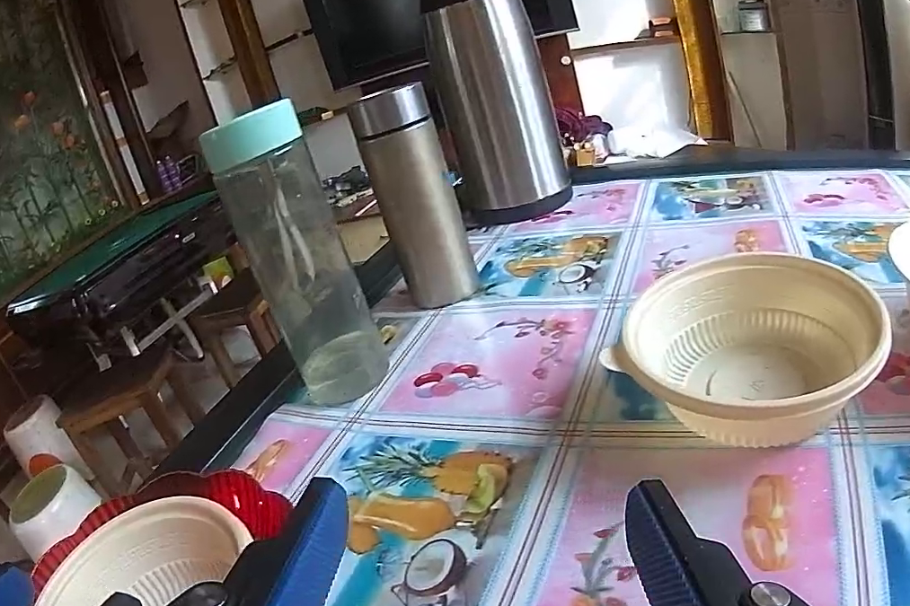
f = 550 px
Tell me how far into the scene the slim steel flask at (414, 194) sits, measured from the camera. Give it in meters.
0.430 meters
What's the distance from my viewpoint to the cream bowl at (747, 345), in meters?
0.311 meters
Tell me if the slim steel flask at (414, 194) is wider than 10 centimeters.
no
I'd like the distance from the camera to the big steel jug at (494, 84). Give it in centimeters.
54.8 centimeters
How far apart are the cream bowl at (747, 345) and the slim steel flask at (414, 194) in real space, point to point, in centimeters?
27.5 centimeters
